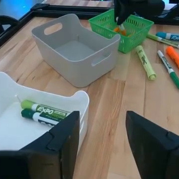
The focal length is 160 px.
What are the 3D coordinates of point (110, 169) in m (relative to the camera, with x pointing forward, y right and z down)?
(0.242, 0.032, 0.122)

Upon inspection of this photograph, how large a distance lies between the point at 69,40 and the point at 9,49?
19.1cm

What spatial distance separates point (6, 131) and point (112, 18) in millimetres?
442

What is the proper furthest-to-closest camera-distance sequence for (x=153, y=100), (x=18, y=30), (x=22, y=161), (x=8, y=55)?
(x=18, y=30) > (x=8, y=55) > (x=153, y=100) > (x=22, y=161)

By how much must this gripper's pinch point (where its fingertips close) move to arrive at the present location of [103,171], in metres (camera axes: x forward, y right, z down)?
(0.132, 0.011, 0.104)

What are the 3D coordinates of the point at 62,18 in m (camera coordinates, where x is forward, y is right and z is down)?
(0.444, -0.076, -0.196)

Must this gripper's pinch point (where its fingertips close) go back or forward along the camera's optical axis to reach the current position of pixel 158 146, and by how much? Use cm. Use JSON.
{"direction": "back", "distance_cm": 4.3}

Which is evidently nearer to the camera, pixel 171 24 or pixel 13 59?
pixel 13 59

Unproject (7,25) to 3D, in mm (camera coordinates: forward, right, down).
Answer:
(580, -296, -233)

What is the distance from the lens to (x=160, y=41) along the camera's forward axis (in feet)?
1.541

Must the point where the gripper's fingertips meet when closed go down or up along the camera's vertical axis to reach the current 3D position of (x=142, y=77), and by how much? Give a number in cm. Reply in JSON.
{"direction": "up", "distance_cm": 4.9}

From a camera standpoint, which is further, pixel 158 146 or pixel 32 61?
pixel 32 61

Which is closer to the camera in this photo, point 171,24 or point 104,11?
point 171,24

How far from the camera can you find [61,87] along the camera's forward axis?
0.369 m

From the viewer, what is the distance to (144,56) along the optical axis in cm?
39.9

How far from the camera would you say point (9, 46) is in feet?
1.668

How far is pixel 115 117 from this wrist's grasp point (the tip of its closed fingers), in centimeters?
20.3

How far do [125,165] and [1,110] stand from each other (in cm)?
25.6

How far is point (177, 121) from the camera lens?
0.292 metres

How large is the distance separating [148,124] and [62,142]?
0.046 meters

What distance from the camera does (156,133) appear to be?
7.4cm

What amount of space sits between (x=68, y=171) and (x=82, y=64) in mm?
253

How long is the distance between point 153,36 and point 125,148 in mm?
352

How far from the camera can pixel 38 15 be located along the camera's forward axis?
65.1 cm

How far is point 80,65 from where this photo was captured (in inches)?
12.25

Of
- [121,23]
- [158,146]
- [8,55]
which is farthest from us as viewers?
[8,55]

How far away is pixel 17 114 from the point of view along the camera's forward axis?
32.0 centimetres
